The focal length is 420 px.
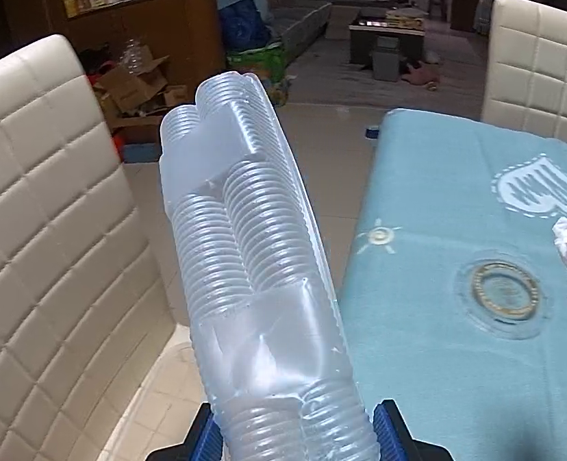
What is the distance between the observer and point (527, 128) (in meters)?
0.621

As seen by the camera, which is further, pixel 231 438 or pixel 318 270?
pixel 318 270

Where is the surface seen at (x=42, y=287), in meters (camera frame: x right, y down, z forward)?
(-0.266, 0.052, 0.408)

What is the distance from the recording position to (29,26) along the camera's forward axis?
76.73 inches

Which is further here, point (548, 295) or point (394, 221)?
point (394, 221)

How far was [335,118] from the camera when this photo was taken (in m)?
2.421

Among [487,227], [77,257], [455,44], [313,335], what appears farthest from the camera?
[455,44]

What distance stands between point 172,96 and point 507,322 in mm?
2082

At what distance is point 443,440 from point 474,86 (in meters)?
3.354

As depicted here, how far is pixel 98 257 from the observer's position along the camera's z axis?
0.484m

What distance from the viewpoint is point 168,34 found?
195.0 centimetres

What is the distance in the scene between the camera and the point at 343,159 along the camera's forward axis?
6.608 feet

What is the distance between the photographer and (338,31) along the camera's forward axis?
4161 mm

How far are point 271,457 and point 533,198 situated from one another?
423 millimetres

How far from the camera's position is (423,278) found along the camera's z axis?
0.319m

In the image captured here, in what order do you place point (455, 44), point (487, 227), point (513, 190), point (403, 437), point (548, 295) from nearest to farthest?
point (403, 437), point (548, 295), point (487, 227), point (513, 190), point (455, 44)

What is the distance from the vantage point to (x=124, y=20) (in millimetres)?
1935

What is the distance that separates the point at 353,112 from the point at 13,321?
7.812 ft

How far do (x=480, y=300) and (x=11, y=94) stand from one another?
18.67 inches

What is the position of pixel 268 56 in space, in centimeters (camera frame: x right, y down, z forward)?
(-9.8, -106.5, 241.1)

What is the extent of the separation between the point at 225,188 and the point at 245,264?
30 mm

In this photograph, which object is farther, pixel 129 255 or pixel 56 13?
pixel 56 13

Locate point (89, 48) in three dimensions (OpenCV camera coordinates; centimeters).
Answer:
(-107.2, -105.8, 203.1)
